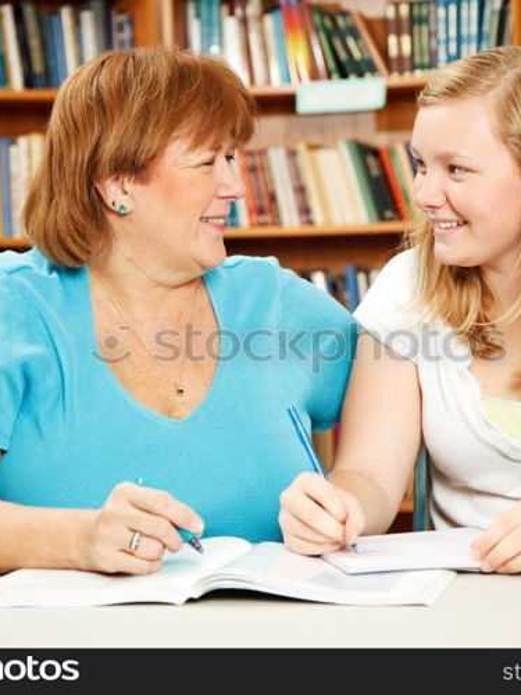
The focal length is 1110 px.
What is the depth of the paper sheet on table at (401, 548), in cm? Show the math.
Edges: (324, 555), (473, 551)
Actual size ~ 16.5 cm
Apparent size = sqrt((473 - 324)**2 + (555 - 551)**2) = 149 px
Distance = focal length * actual size / apparent size = 1110 * 16.5 / 149 = 122.9 cm
